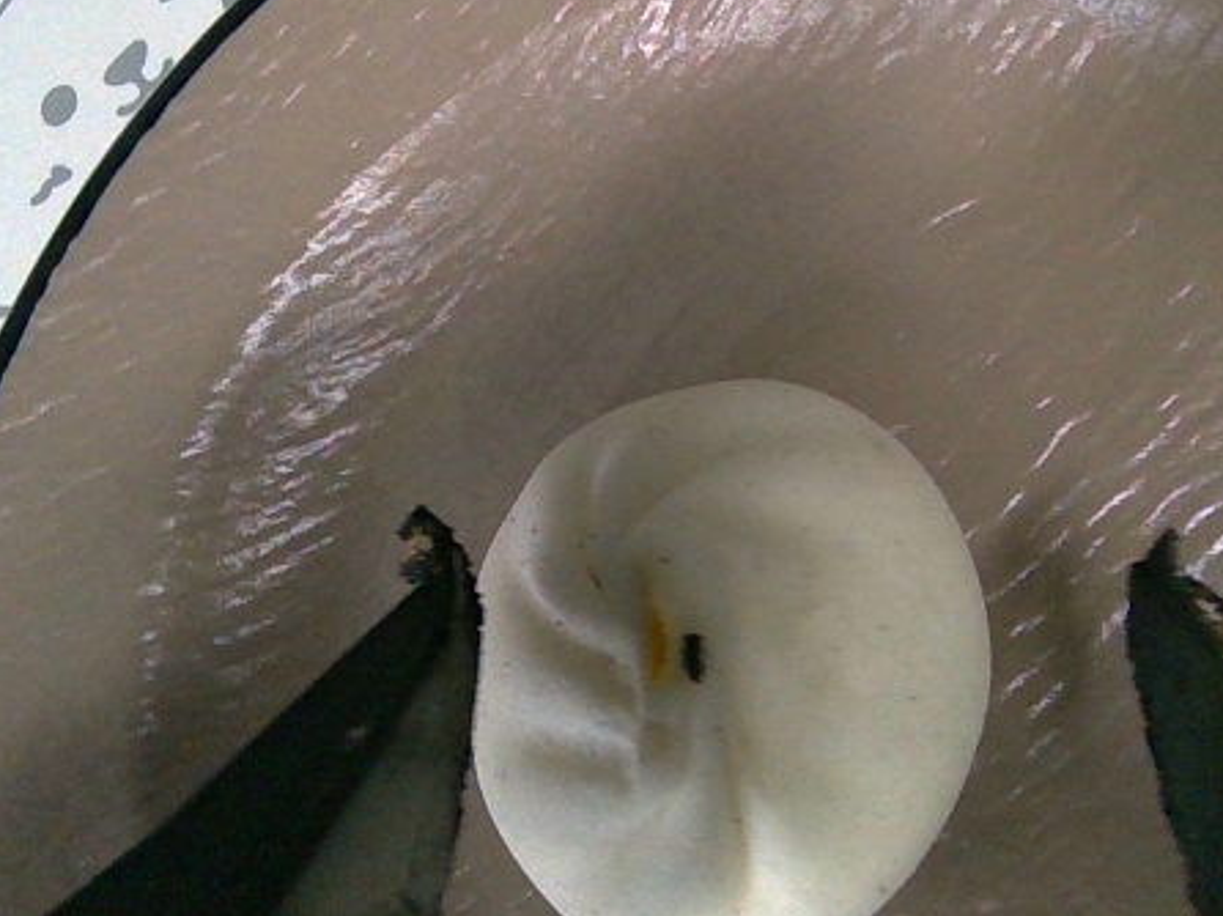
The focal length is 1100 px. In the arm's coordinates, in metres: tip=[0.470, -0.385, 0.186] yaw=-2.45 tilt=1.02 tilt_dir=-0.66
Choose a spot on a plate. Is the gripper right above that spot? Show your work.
Plate: pixel (1059, 83)
Going straight down, the gripper lands at: (791, 598)
Error right in the picture ≈ 0.031 m
Error up in the picture ≈ 0.061 m
Picture right, in the arm's axes = (cos(yaw), sin(yaw)) = (cos(-2.45), sin(-2.45)) = (-0.770, -0.638)
Picture up, in the arm's axes = (-sin(yaw), cos(yaw)) = (0.638, -0.770)
Move = error right · picture right + error up · picture up = 0.031 · (-0.770, -0.638) + 0.061 · (0.638, -0.770) = (0.015, -0.067) m
Goal = tip + move = (0.470, -0.385) + (0.015, -0.067) = (0.485, -0.452) m
Length of the move = √(0.015² + (-0.067)²) = 0.069 m
Lined up (within 0.02 m)? 0.069 ≥ 0.02, so no
